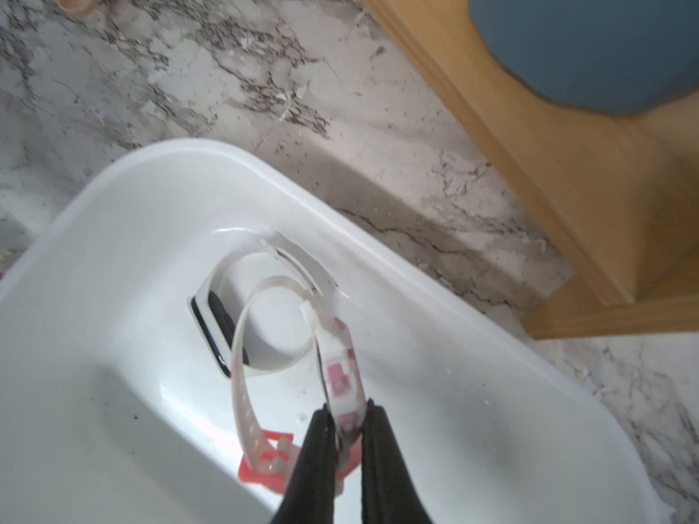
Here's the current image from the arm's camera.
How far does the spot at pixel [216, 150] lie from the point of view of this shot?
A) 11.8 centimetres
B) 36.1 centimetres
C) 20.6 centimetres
A) 11.8 centimetres
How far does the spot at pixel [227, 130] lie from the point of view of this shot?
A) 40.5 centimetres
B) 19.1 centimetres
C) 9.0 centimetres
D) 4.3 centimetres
B) 19.1 centimetres
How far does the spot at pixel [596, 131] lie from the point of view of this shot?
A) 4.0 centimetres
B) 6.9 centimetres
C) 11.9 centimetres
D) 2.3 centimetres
C) 11.9 centimetres
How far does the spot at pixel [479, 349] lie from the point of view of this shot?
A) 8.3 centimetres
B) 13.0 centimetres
B) 13.0 centimetres
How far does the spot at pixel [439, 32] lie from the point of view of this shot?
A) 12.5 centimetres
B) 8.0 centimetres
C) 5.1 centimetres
A) 12.5 centimetres
